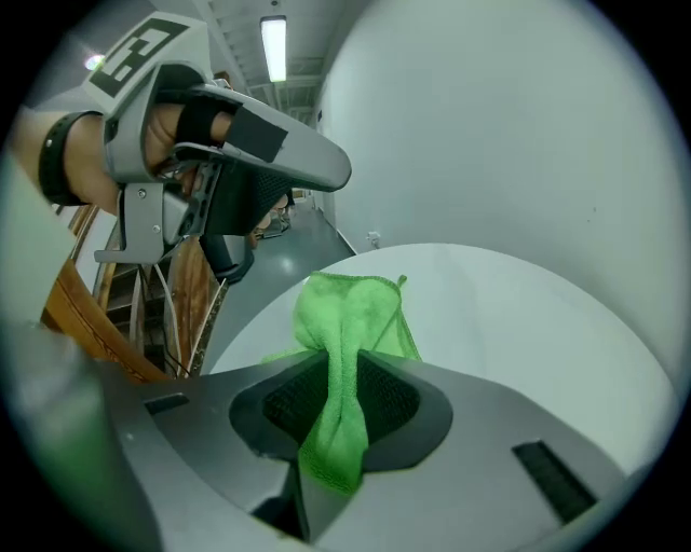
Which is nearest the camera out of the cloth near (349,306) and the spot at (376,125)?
Pretty sure it's the cloth near (349,306).

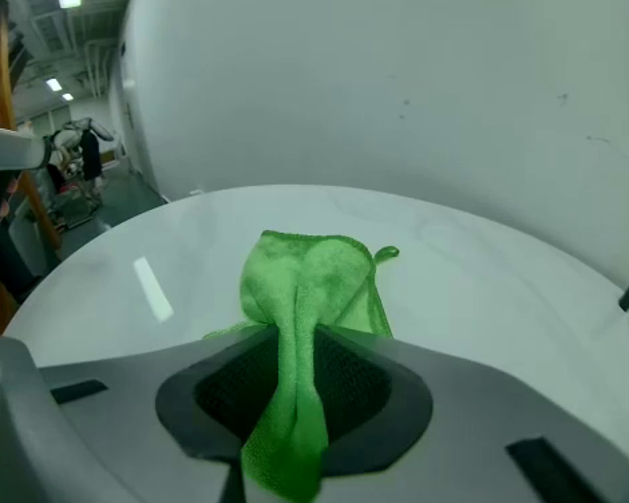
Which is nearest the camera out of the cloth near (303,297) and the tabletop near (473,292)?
Pretty sure it's the cloth.

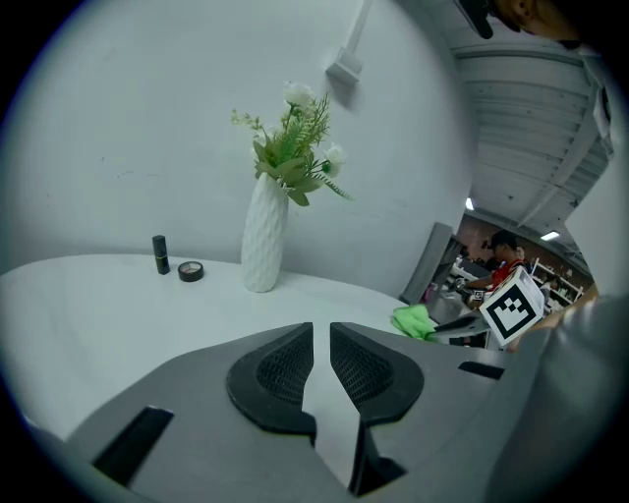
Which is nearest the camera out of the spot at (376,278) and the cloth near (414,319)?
Pretty sure it's the cloth near (414,319).

